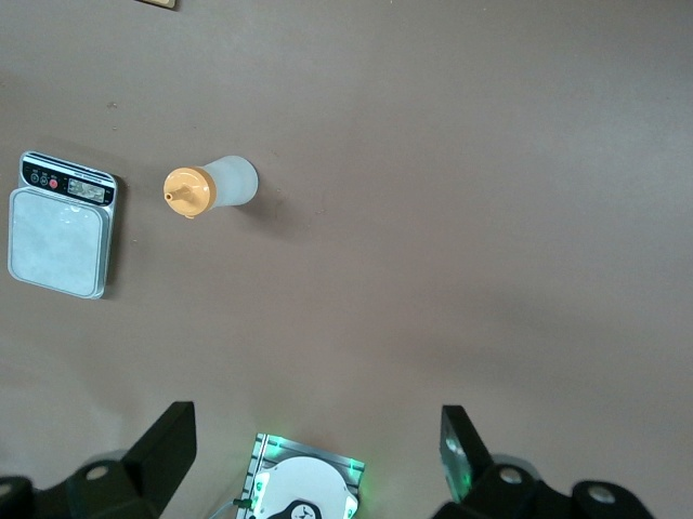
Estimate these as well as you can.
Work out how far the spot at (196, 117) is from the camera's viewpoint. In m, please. 0.592
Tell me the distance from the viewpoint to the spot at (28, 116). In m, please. 0.612
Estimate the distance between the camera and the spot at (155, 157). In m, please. 0.612
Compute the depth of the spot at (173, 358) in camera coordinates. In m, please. 0.702
